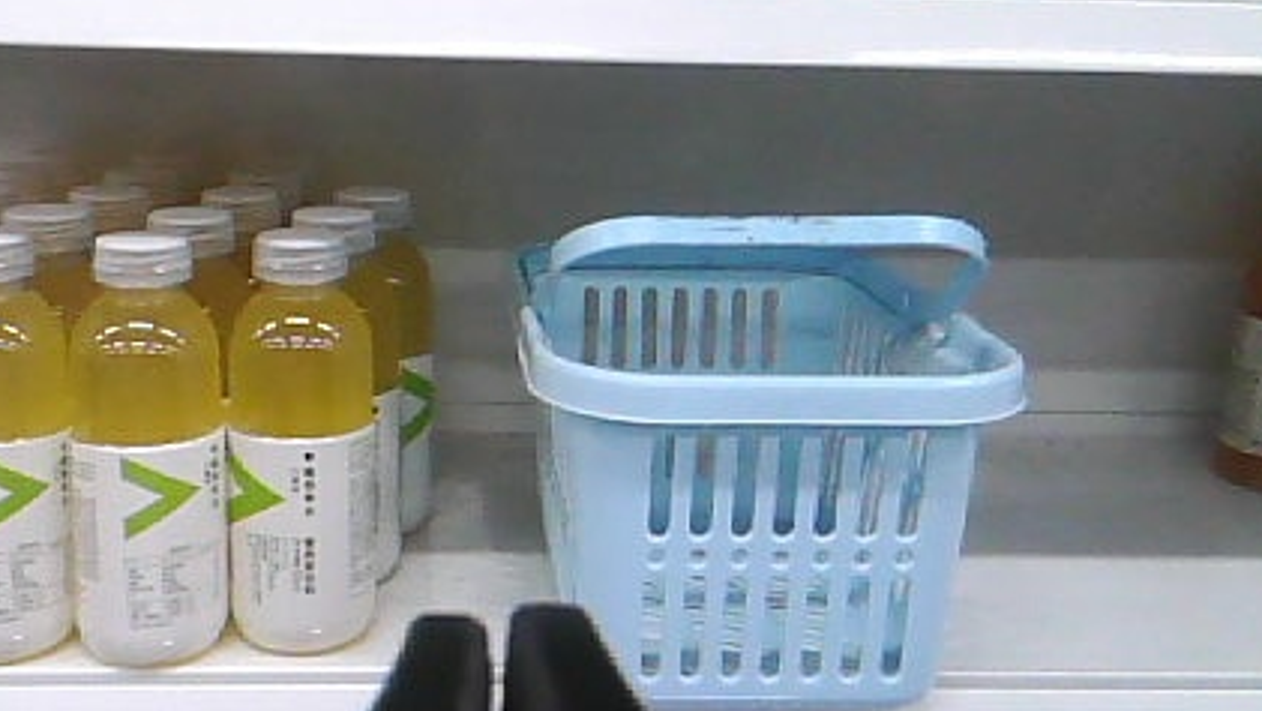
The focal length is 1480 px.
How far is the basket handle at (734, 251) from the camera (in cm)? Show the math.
Physical size: about 17.4 cm
Endpoints: (567, 236), (982, 274)
Size in pixels = sqrt((982 - 567)^2 + (274 - 236)^2) = 417 px
Depth = focal length * physical size / size in pixels = 1480 * 17.4 / 417 = 61.8 cm
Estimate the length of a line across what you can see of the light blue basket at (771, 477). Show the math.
Physical size: about 20.2 cm
Endpoints: (771, 217), (771, 709)
Size in pixels = 709 - 217 = 492 px
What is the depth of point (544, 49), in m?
0.561
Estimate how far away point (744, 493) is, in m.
0.578
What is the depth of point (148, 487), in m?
0.612
